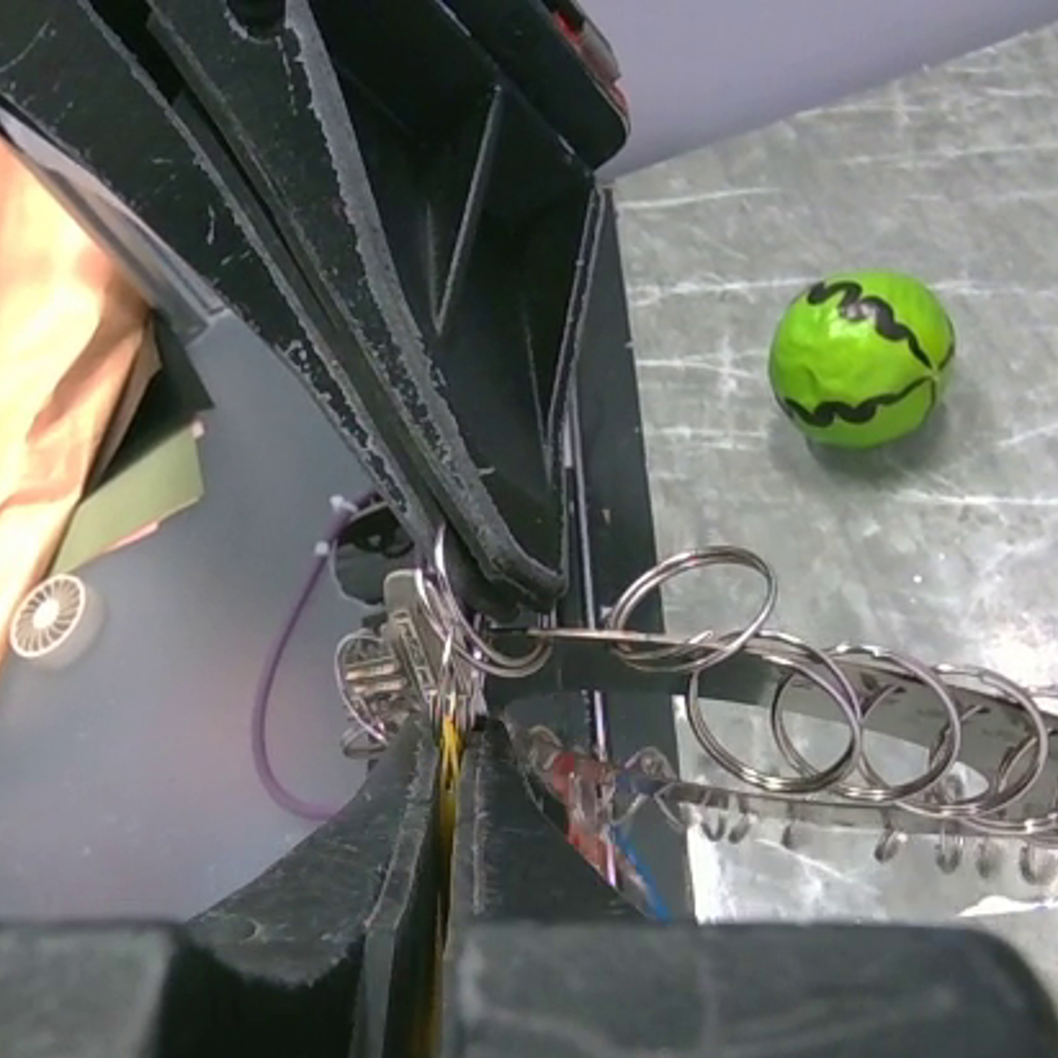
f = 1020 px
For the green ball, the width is 78 millimeters.
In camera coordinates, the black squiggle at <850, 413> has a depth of 457 millimeters.
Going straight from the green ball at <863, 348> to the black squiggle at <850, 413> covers 29 millimeters.
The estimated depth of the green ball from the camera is 442 millimeters.
